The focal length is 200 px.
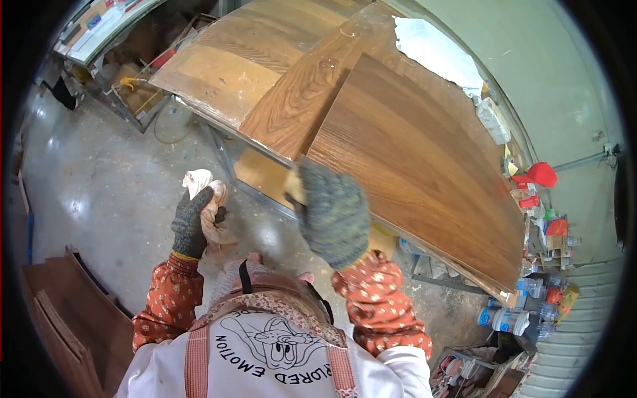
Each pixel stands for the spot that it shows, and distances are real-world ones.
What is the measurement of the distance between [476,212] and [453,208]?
0.108 m

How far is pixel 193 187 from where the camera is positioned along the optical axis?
310 mm

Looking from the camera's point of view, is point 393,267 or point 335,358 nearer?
point 335,358

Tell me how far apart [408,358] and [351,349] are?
0.087 m

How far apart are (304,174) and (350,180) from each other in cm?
5.6

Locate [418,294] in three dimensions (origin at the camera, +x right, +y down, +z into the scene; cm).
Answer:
(86.2, 80.5, 150.1)

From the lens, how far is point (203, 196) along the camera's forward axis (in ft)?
0.977

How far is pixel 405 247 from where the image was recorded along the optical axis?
1.398 metres

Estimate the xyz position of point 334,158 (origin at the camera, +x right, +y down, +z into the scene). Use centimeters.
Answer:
(2.1, -6.5, 30.3)

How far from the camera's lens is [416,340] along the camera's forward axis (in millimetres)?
218

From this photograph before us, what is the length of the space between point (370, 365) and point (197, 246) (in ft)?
1.022

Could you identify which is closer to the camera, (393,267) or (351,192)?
(351,192)

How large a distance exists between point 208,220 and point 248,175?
90.1 centimetres

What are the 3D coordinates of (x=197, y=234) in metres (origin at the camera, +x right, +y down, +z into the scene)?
(-0.202, 0.054, 0.289)

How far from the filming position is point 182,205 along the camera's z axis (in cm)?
29.3

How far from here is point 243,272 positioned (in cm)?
43.8

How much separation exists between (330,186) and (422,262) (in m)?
1.624

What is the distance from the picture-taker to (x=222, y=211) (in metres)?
0.348

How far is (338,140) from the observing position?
1.022ft

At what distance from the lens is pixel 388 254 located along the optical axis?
1440 mm
